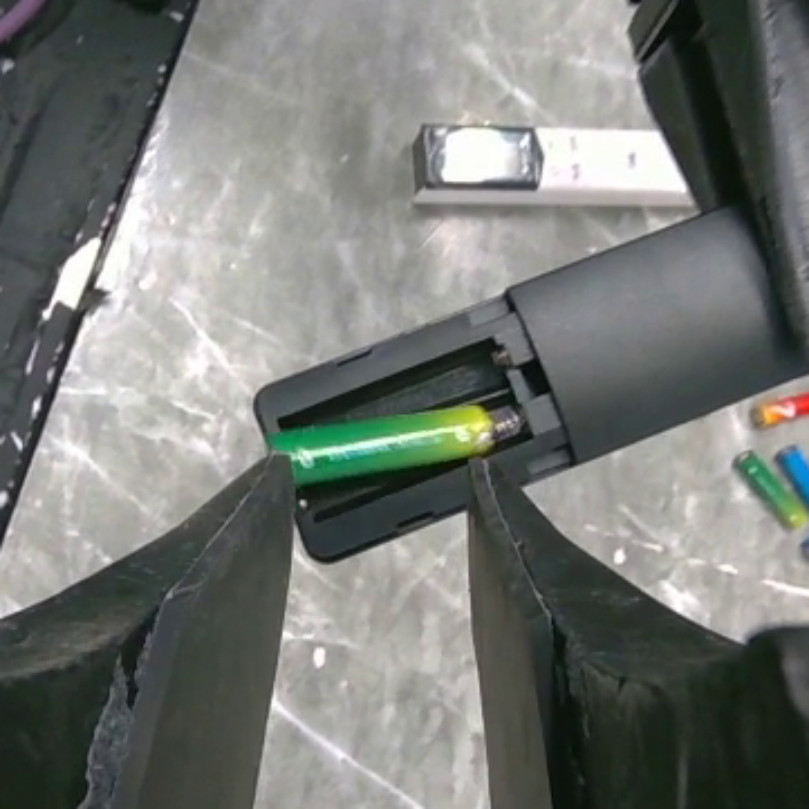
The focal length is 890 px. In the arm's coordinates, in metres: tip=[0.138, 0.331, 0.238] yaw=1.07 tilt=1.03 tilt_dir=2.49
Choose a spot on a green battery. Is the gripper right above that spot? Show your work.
Green battery: at (751, 467)
Going straight down, the gripper lands at: (353, 485)
Gap right in the image ≈ 0.227 m
Gap up in the image ≈ 0.012 m
Image right, in the arm's axes = (cos(yaw), sin(yaw)) = (cos(1.07), sin(1.07)) = (0.480, 0.877)
Image up, in the arm's axes = (-sin(yaw), cos(yaw)) = (-0.877, 0.480)
Move = gap right × image right + gap up × image up = 0.227 × (0.480, 0.877) + 0.012 × (-0.877, 0.480) = (0.098, 0.205) m
Goal = tip + move = (0.138, 0.331) + (0.098, 0.205) = (0.236, 0.536) m
Length of the move = √(0.098² + 0.205²) = 0.227 m
Lined up (within 0.02 m)? 0.227 ≥ 0.02, so no
